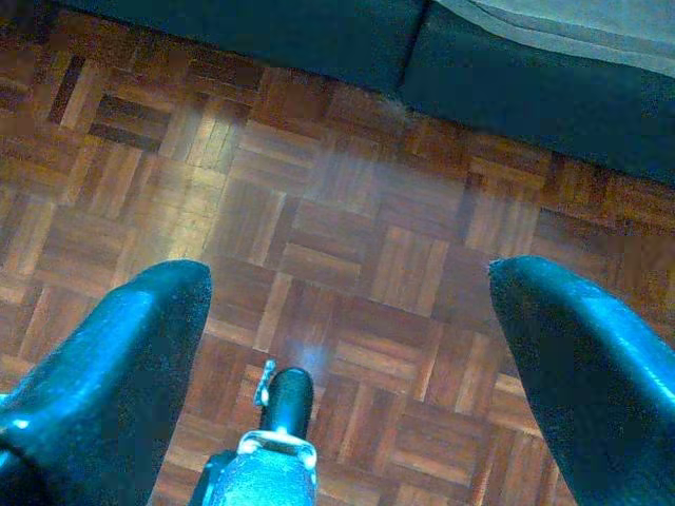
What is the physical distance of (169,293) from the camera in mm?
78

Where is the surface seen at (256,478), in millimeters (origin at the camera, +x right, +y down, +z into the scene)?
(-55, 155, 284)

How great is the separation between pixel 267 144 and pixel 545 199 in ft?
1.588

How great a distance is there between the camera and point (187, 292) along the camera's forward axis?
8.6 cm

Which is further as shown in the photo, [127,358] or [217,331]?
[217,331]

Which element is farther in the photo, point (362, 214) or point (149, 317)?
point (362, 214)

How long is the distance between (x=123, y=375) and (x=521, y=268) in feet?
0.259

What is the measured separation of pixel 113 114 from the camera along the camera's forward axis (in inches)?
28.11

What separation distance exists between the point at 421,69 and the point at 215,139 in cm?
35.2

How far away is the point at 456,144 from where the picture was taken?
0.719m

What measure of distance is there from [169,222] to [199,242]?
0.201 feet

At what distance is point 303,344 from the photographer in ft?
2.225

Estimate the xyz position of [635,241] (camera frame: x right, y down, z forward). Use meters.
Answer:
(0.505, -0.014, 0.711)

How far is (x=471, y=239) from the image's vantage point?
705mm

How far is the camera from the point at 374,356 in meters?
0.679

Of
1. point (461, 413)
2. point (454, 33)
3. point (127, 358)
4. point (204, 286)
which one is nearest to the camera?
point (127, 358)

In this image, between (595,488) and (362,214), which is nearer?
(595,488)

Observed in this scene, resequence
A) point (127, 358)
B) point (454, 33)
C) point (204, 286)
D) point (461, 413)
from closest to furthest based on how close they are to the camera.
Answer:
point (127, 358) → point (204, 286) → point (454, 33) → point (461, 413)

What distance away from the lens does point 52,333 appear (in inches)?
26.28

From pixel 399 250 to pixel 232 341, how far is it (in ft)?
1.009

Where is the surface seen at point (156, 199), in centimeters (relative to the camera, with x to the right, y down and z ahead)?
(-30.1, -8.3, 69.4)

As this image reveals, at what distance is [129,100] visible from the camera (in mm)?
715

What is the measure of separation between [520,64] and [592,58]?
0.251 ft
